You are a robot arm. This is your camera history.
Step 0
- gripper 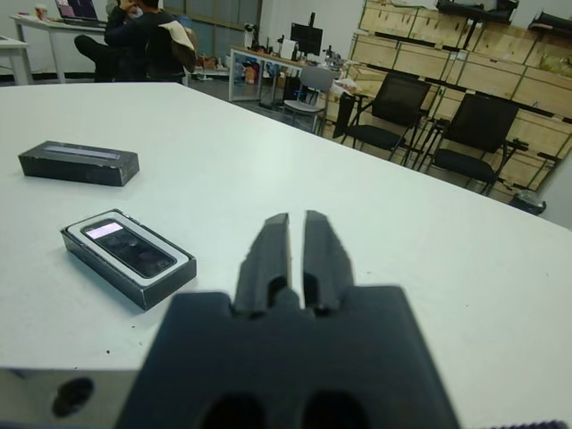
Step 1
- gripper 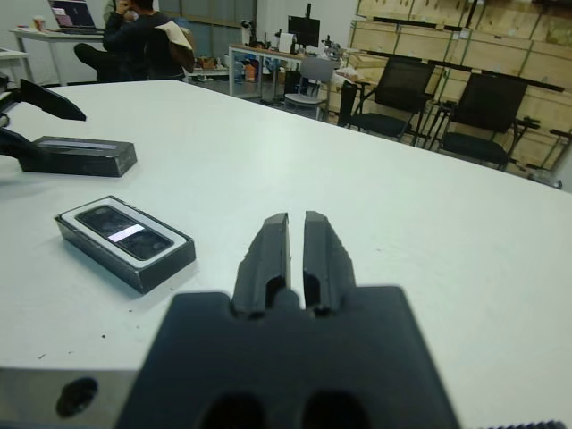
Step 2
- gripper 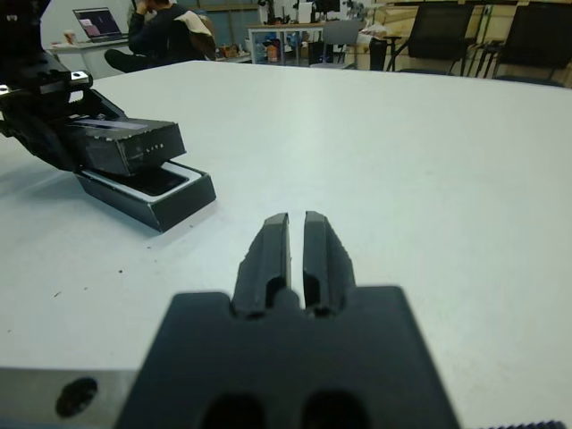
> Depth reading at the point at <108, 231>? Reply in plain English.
About 18.0cm from the camera.
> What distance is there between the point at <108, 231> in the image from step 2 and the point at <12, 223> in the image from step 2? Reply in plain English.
It's about 8.7cm.
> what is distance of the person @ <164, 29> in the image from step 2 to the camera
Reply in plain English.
Estimated at 177.5cm.
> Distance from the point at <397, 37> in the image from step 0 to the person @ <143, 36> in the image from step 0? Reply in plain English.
Somewhere around 205.5cm.
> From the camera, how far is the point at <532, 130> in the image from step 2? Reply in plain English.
I'd estimate 27.8cm.
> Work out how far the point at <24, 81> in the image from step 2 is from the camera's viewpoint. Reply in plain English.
19.0cm.
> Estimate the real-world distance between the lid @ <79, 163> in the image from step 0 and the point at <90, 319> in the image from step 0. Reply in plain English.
My estimate is 21.2cm.
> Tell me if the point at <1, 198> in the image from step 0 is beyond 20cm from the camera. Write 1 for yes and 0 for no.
1
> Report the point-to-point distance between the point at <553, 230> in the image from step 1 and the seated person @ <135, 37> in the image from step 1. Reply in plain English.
approx 235.4cm
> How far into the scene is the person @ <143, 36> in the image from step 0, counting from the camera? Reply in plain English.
The depth is 174.5cm.
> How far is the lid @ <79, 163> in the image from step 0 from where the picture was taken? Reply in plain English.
30.3cm from the camera.
